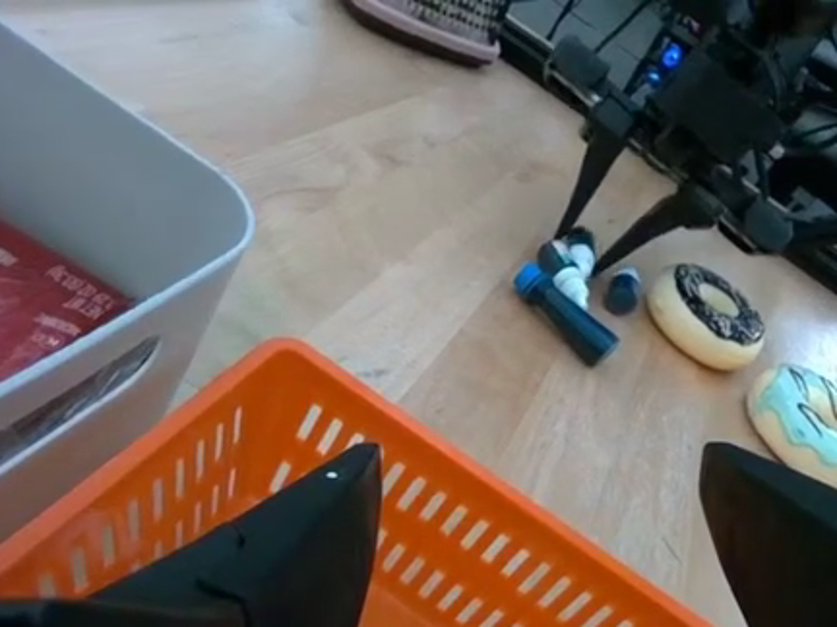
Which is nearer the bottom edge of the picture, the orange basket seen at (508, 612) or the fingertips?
The orange basket seen at (508, 612).
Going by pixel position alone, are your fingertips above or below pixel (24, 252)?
Below.
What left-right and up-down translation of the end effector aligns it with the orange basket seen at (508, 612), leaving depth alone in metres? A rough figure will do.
Left 0.00 metres and down 0.08 metres.
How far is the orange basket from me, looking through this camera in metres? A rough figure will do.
0.19 metres.
